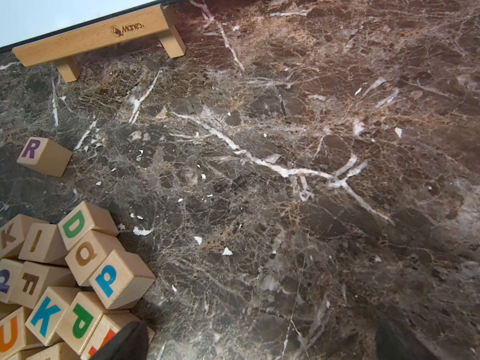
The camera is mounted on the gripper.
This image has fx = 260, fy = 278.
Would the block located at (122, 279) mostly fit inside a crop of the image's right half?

no

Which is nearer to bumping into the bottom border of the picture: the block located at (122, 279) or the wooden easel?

the block

